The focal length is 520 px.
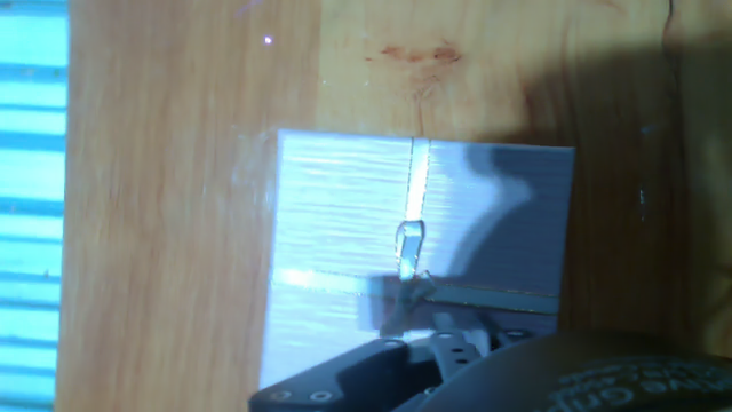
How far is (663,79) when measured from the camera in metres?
0.330

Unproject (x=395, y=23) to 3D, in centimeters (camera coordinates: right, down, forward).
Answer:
(1.4, -11.9, 33.3)

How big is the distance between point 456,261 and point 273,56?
182 mm

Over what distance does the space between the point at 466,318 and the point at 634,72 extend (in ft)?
0.649

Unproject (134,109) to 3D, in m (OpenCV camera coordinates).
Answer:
(-0.157, -0.065, 0.342)

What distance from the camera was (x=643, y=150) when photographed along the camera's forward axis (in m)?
0.333

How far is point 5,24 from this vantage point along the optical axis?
0.341 meters

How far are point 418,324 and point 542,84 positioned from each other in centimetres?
17.7

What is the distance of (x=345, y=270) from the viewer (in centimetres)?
26.4

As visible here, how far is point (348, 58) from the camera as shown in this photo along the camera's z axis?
336 mm

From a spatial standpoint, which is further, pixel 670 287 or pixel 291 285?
pixel 670 287

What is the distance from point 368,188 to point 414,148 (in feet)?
0.101

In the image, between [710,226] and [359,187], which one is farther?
[710,226]

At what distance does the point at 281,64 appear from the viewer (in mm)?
337

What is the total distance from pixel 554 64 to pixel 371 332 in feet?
0.673

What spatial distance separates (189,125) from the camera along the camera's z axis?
341mm

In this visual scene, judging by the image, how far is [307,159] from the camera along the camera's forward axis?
0.862ft

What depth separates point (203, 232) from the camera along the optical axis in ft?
1.133

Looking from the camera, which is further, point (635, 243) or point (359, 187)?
point (635, 243)

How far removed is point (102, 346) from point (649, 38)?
41.1cm

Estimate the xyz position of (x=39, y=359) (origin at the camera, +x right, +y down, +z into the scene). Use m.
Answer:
(-0.228, 0.104, 0.354)
